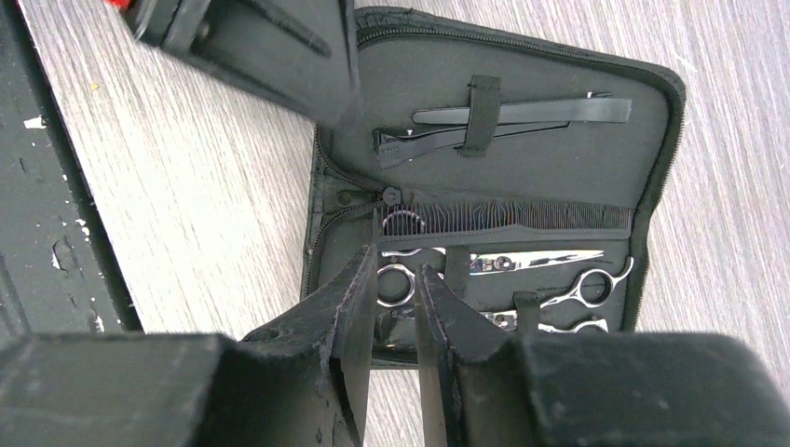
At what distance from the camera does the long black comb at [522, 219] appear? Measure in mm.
254

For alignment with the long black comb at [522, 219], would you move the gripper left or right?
right

